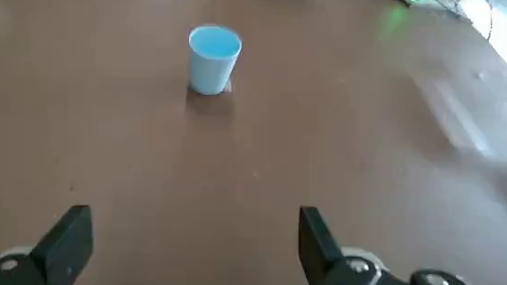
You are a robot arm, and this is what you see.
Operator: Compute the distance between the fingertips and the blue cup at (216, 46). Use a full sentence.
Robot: The blue cup at (216, 46) sits 40.7 cm from the gripper's fingertips.
